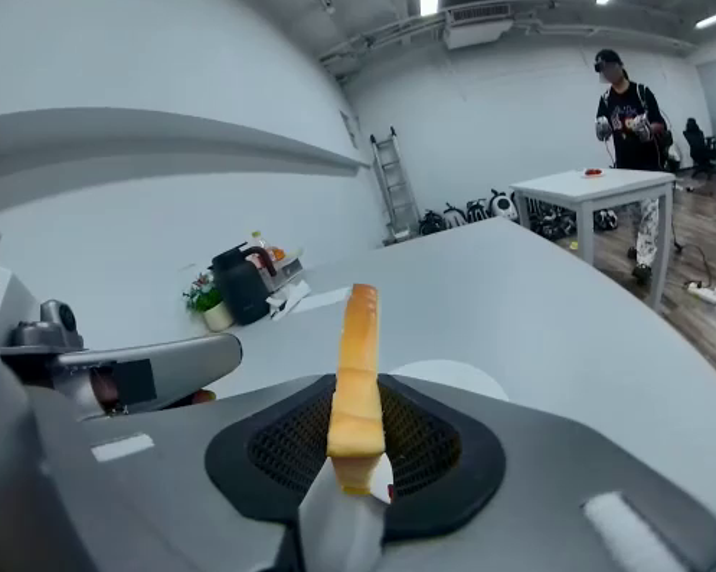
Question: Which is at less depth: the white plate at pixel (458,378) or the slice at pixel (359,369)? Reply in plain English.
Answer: The nearer to the camera, of the white plate at pixel (458,378) and the slice at pixel (359,369), is the slice.

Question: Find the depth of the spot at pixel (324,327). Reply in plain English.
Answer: In camera coordinates, the spot at pixel (324,327) has a depth of 12.1 in.

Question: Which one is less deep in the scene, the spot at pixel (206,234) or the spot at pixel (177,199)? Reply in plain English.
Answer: From the camera's viewpoint, the closer of the spot at pixel (206,234) and the spot at pixel (177,199) is the spot at pixel (177,199).

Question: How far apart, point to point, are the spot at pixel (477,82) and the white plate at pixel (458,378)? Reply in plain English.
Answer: The direct distance between the spot at pixel (477,82) and the white plate at pixel (458,378) works out to 106.6 in.

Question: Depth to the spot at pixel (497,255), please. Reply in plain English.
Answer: Along the camera's viewing axis, the spot at pixel (497,255) is 11.8 in out.

